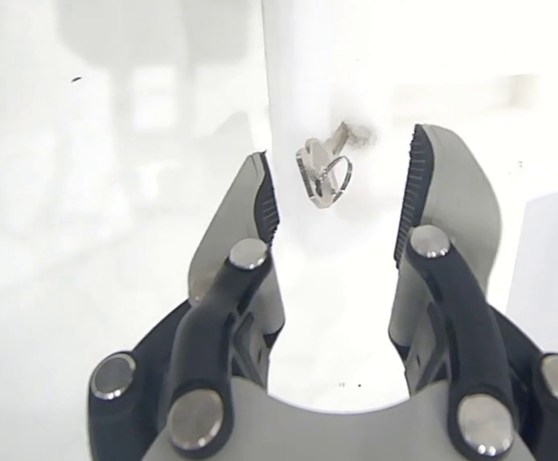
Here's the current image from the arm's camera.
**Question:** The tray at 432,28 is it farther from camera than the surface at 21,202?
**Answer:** No.

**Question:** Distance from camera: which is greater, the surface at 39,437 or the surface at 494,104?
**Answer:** The surface at 39,437.

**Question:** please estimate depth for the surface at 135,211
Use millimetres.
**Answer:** 194 mm.

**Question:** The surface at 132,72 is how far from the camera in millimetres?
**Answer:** 163 mm.

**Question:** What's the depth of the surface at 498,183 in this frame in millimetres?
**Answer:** 197 mm.

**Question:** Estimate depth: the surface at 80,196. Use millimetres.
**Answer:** 185 mm.

